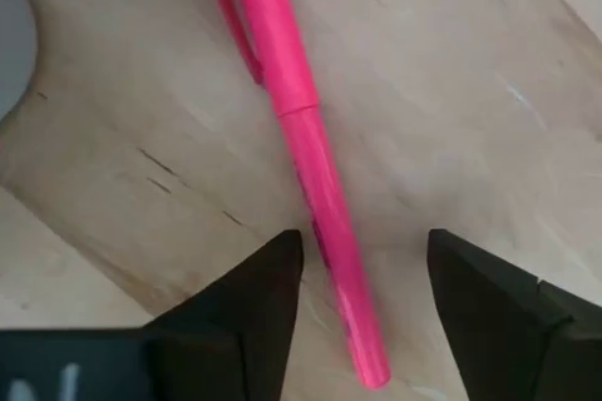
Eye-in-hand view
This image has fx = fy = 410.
How far must the fingertips go to be at the pink marker at (294, 113)? Answer in m.
Answer:
0.042 m
